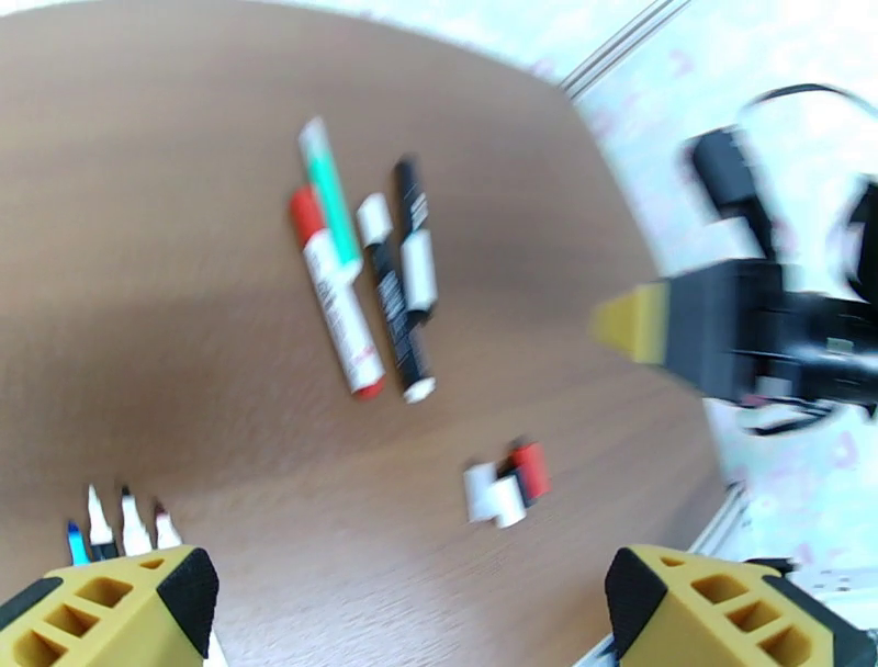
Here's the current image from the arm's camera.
How far laterally do the gripper fingers have to travel to be aligned with the red pen cap near (306, 214), in centimeters?
Left: 7.3 cm.
how much to move the arm left or right and up or down so it lines up with the white cap near (373, 216)
Answer in centimeters.
Left: 3.1 cm; up: 2.0 cm.
How would you describe where the green pen near (315, 149) is, relative to the fingers, on all three gripper axes, in centimeters?
Left: 7.5 cm; up: 7.0 cm; forward: 28.8 cm.
How far forward until the jaws are level with the red pen cap near (306, 214), in centimeters?
Approx. 24.0 cm.
How far must the end effector move forward until its tips are level with the white cap near (373, 216), in centimeters?
Approx. 26.8 cm.
For alignment with the red pen cap near (306, 214), how much vertical motion in the tool frame does the gripper need, in centimeters?
Up: 2.9 cm.
